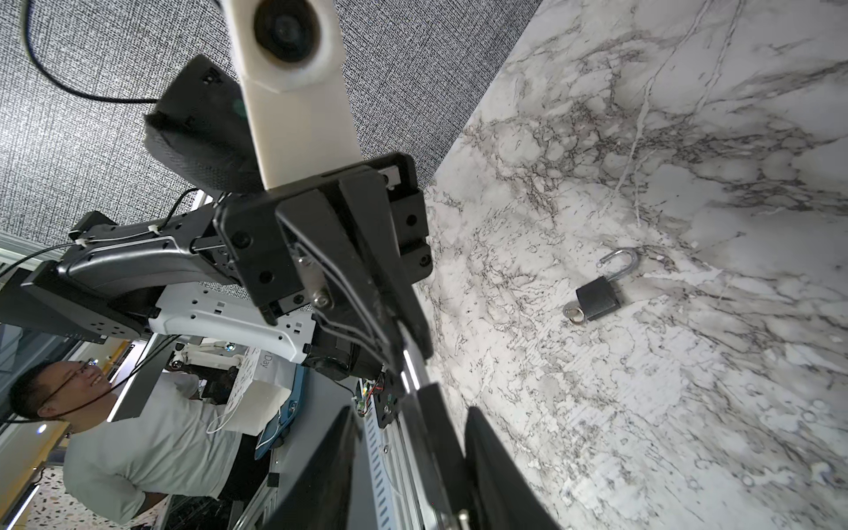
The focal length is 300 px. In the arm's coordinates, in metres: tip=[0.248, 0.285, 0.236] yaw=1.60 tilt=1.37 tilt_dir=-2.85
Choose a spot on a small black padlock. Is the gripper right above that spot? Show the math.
Small black padlock: at (599, 302)
Going straight down, the gripper lands at: (673, 492)
Offset right in the picture ≈ 0.017 m (measured parallel to the ground, though from here the point appears left of the landing spot)
Offset up in the picture ≈ 0.126 m
Picture right, in the arm's axes = (cos(yaw), sin(yaw)) = (cos(1.60), sin(1.60)) = (-0.029, 1.000)
Picture up, in the arm's axes = (-sin(yaw), cos(yaw)) = (-1.000, -0.029)
Move = offset right · picture right + offset up · picture up = 0.017 · (-0.029, 1.000) + 0.126 · (-1.000, -0.029) = (-0.126, 0.013) m
Target = tip + move = (0.248, 0.285) + (-0.126, 0.013) = (0.122, 0.298) m
Distance to move = √((-0.126)² + 0.013²) = 0.127 m
Lined up (within 0.02 m)? 0.127 ≥ 0.02, so no
